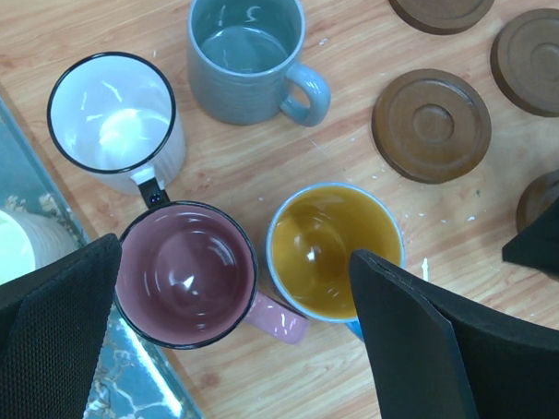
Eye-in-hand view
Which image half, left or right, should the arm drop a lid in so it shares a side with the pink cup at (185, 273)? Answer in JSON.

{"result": "left"}

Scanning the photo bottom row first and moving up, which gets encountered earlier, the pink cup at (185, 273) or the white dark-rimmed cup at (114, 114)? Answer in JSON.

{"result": "the pink cup"}

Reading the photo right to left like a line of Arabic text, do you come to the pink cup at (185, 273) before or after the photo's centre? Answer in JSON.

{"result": "after"}

